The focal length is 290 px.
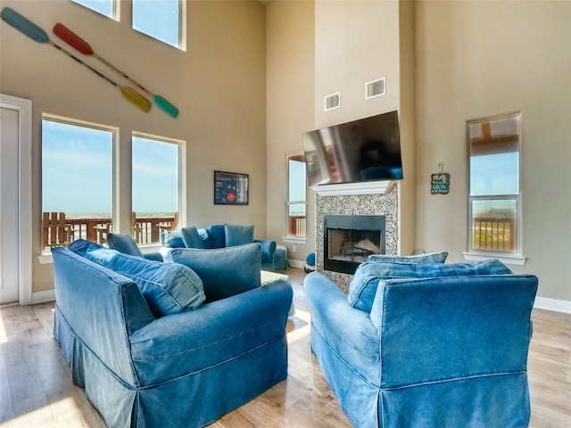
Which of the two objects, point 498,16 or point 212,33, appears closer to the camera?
point 498,16

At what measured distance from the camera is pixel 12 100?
3.43m

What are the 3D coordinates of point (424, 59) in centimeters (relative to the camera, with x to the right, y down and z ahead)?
(200, -223, 423)

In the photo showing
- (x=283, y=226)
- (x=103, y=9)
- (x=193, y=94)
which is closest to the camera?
(x=103, y=9)

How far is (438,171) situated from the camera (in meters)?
4.10

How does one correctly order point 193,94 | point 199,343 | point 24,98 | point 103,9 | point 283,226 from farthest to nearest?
point 283,226, point 193,94, point 103,9, point 24,98, point 199,343

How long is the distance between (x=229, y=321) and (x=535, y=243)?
12.2 ft

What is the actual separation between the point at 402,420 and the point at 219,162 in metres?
5.04

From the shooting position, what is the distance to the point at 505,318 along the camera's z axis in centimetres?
133

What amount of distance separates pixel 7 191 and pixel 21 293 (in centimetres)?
124

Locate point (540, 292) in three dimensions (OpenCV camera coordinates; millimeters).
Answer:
(2978, 923, 3432)

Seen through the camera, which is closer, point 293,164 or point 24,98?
point 24,98

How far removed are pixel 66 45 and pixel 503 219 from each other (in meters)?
6.06

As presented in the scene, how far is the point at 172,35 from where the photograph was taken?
16.4ft

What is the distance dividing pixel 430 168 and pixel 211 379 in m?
3.92

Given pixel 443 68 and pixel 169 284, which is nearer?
pixel 169 284

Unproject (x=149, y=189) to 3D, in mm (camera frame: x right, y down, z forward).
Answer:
(-2197, -396, 4738)

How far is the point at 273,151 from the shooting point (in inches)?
249

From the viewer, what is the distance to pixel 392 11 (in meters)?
3.93

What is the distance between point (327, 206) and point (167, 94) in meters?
3.22

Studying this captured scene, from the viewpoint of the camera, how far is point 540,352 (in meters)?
2.36

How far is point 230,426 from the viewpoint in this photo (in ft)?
5.09

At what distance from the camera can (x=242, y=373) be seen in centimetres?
167
